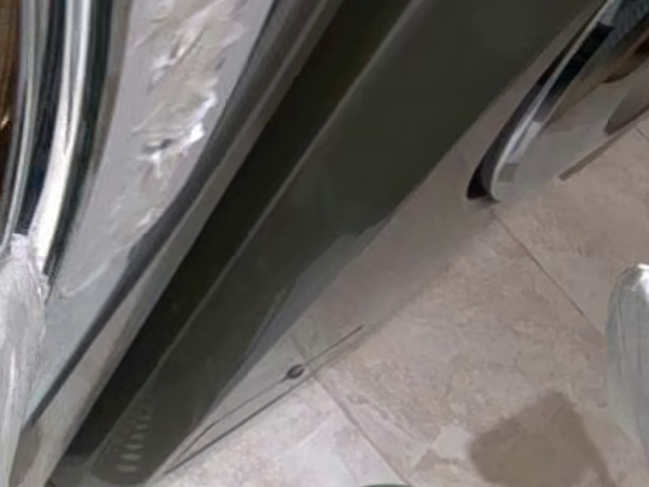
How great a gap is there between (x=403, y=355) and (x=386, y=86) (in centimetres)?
58.5

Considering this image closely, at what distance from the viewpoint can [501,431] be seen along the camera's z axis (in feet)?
2.893

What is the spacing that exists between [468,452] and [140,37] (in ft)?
2.560

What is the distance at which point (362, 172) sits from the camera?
1.198 ft

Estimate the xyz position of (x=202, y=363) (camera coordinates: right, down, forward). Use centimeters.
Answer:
(-6.7, 6.5, 48.8)

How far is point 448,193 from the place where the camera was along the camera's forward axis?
0.435 m

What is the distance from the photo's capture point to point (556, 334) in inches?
38.73

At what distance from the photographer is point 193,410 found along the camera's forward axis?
21.30 inches

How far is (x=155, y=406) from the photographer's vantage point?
527 millimetres

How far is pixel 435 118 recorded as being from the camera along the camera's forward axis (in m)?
0.346

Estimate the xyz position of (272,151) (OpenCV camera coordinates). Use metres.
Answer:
(-0.020, -0.032, 0.335)

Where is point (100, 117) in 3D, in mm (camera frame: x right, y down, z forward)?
(-30, -17, 124)

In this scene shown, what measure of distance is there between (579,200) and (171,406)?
71.8 centimetres

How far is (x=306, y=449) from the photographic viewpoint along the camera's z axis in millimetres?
775

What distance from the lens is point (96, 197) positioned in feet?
0.463

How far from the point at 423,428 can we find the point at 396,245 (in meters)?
0.409
